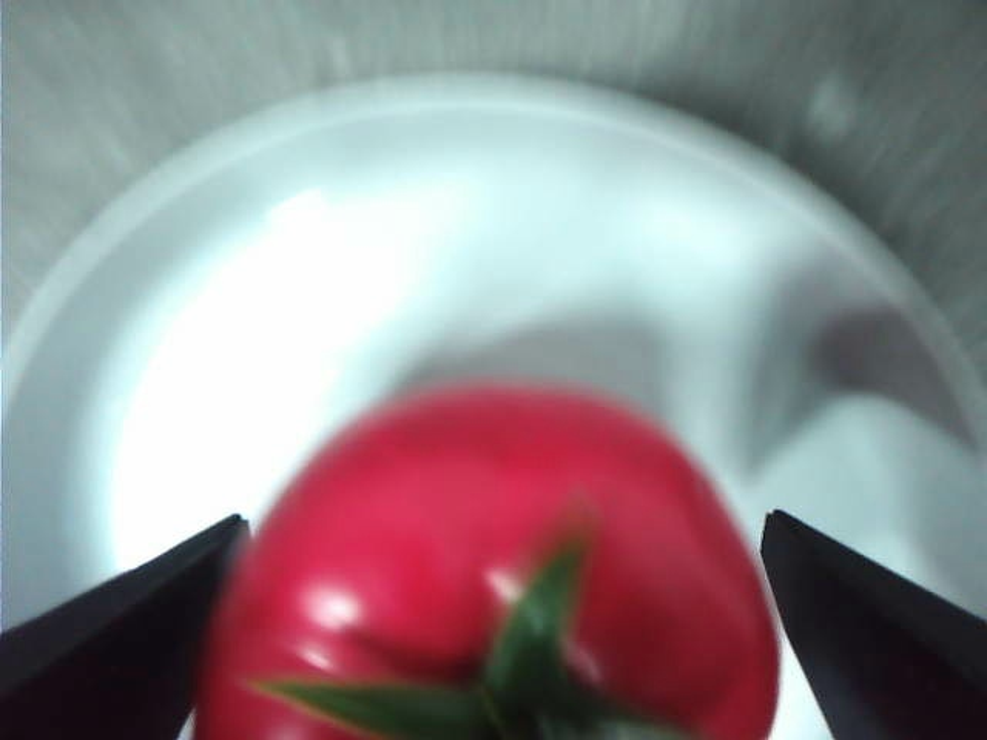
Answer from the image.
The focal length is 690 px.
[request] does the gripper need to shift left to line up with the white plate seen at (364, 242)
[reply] yes
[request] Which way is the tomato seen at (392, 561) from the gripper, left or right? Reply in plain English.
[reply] The tomato seen at (392, 561) lies to the gripper's left.
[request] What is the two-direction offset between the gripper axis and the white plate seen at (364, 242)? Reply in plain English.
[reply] The in-plane displacement from the gripper axis to the white plate seen at (364, 242) amounts to 26 millimeters left and 48 millimeters up.
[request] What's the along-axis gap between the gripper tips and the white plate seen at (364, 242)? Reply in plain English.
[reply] In the pointing direction, the distance still to close between the jaws and the white plate seen at (364, 242) is 21 millimeters.
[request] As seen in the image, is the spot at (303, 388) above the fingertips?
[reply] Yes.
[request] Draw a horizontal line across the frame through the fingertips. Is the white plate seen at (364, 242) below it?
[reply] No.
